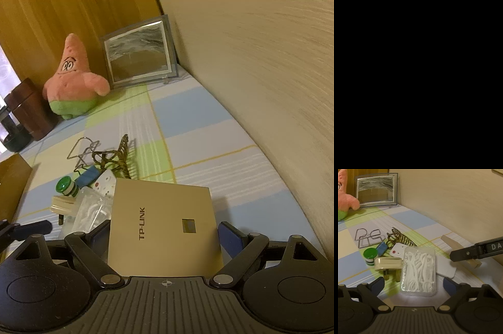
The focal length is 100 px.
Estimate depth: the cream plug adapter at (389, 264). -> That's 16.7 centimeters.
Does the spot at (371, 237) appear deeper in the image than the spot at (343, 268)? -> Yes
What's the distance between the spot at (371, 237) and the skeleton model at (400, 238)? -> About 9.2 centimeters.
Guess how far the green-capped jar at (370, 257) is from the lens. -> It's roughly 18.1 centimeters from the lens.
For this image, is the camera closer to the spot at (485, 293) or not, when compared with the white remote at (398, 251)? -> Yes
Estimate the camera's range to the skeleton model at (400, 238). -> Approximately 25.2 centimeters.
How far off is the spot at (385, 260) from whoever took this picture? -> I'd say 16.7 centimeters.
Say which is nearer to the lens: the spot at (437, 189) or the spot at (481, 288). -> It looks like the spot at (481, 288) is nearer.
